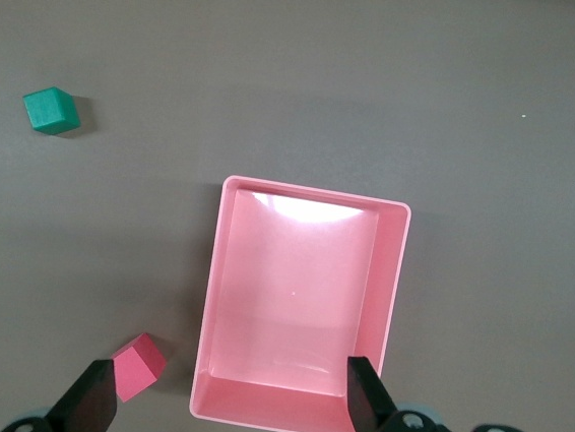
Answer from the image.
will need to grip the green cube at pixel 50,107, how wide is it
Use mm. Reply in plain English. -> For the green cube at pixel 50,107, the width is 64mm.
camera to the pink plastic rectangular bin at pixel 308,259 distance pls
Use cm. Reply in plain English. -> The depth of the pink plastic rectangular bin at pixel 308,259 is 59.5cm.
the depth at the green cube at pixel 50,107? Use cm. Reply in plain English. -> The green cube at pixel 50,107 is at a depth of 54.2cm.
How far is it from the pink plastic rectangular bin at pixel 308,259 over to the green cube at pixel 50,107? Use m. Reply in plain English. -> The segment joining the pink plastic rectangular bin at pixel 308,259 and the green cube at pixel 50,107 has a length of 0.427m.
